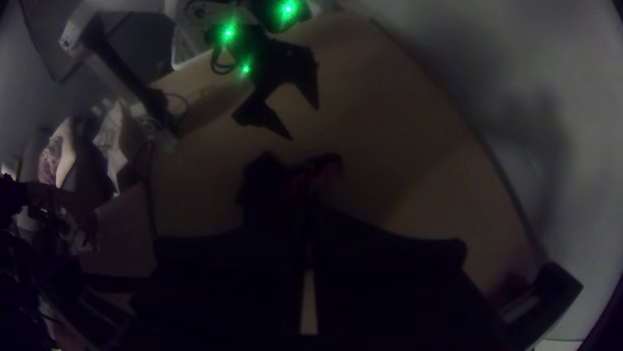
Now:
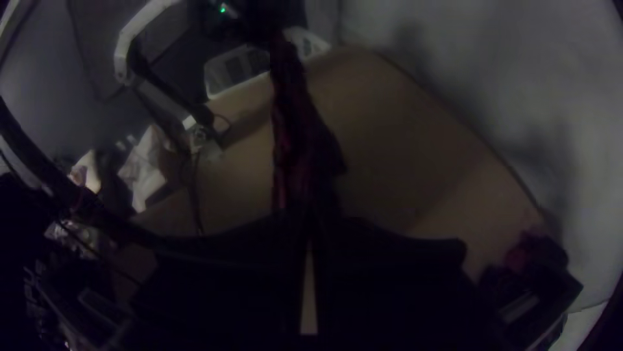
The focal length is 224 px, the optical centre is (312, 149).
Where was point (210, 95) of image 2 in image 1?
[175, 65]
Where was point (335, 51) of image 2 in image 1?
[328, 16]
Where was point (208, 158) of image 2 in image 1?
[162, 149]
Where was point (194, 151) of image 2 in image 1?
[149, 138]
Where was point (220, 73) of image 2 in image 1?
[195, 36]
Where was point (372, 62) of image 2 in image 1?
[368, 35]
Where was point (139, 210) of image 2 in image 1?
[114, 180]
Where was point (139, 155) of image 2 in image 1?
[113, 121]
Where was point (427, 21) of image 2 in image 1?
out of view
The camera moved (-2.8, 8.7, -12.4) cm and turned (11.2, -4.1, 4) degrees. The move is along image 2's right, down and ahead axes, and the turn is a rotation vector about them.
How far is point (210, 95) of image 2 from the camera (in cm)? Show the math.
In image 1: (175, 65)
Lens distortion: too large to triangulate
Estimated depth ≈ 79.0 cm
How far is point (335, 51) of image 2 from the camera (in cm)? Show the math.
In image 1: (328, 16)
Lens distortion: too large to triangulate
Estimated depth ≈ 86.8 cm
